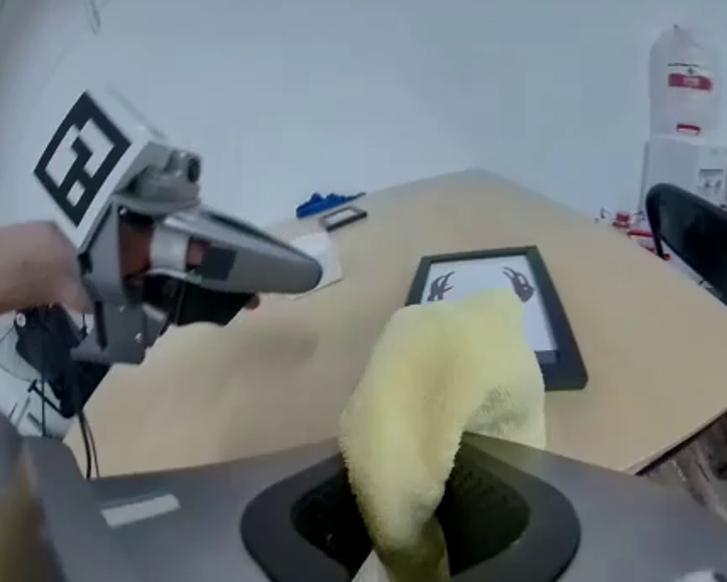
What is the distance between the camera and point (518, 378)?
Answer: about 8.0 cm
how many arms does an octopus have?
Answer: An octopus has eight arms.
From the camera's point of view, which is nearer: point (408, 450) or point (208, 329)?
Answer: point (408, 450)
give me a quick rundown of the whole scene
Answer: A light wood table stands against a pale wall, with a black-framed picture, a smaller frame and a blue item on it. A yellow cloth is held in the near gripper, and a hand on the left holds another gripper device with a black-and-white marker. A water dispenser and a black chair are off to the right.
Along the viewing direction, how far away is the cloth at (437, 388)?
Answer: about 7.6 cm
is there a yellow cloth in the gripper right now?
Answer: Yes, a fuzzy yellow cloth is held at the gripper.
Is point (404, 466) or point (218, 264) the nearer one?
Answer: point (404, 466)
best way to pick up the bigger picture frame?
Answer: Grip the frame's edge, avoid pressing the front.
